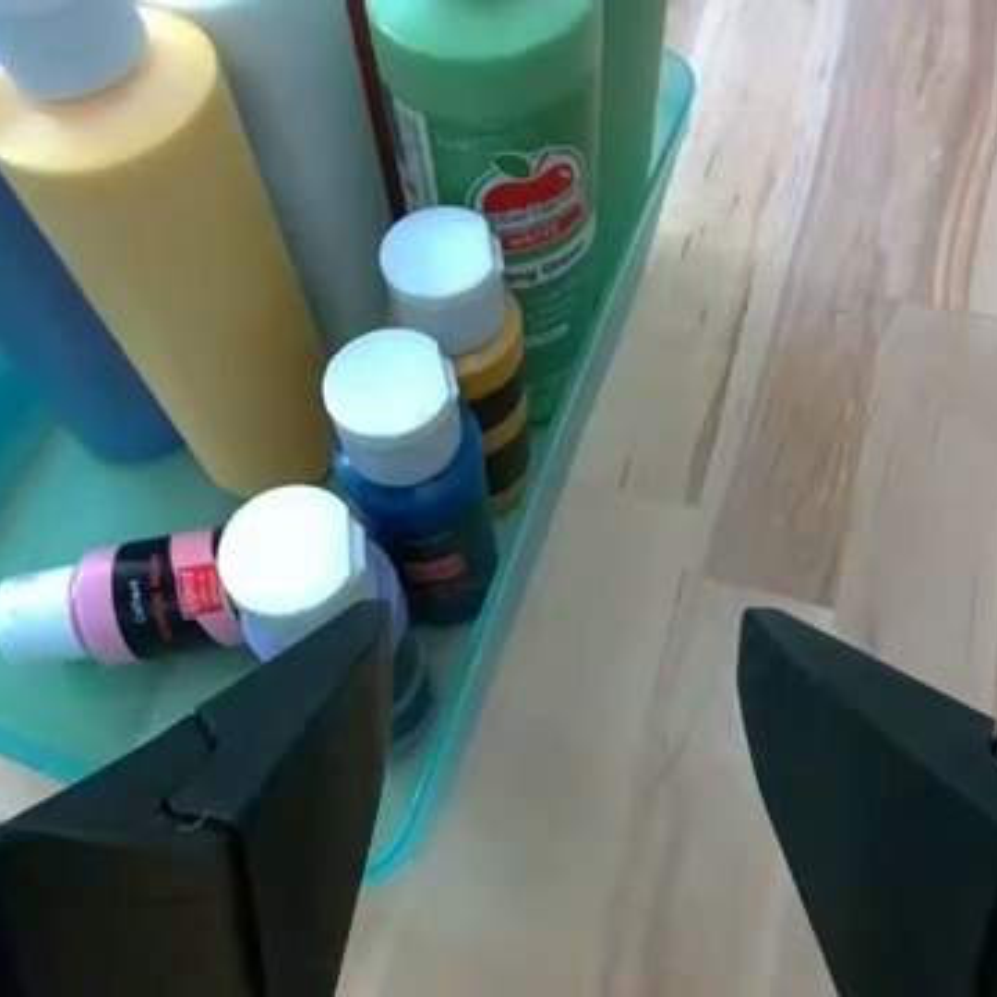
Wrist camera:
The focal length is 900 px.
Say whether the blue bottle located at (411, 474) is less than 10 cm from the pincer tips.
yes
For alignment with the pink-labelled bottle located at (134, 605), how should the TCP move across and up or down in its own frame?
left: 10.3 cm, down: 4.9 cm
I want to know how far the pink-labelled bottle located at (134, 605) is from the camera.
23.4 cm
